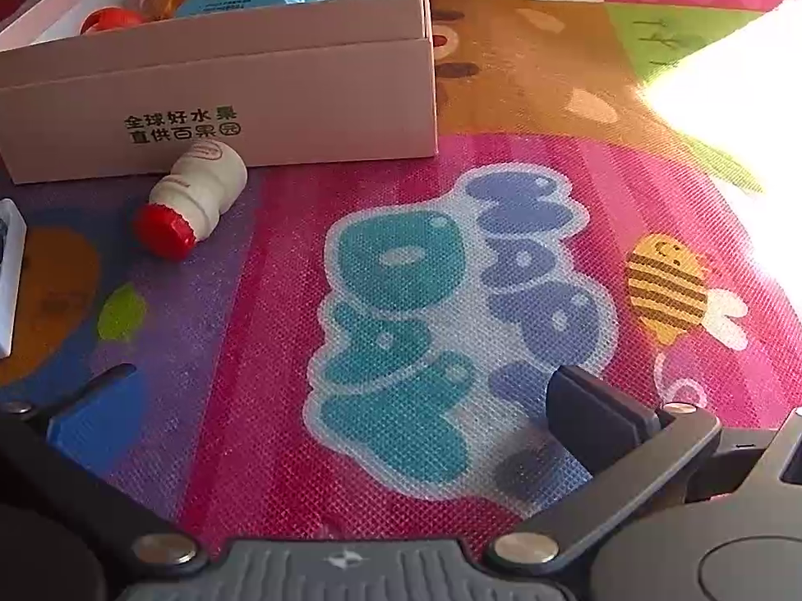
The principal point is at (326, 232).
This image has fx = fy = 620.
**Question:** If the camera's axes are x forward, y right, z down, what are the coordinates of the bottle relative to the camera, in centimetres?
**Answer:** 20.5, -5.1, -0.9

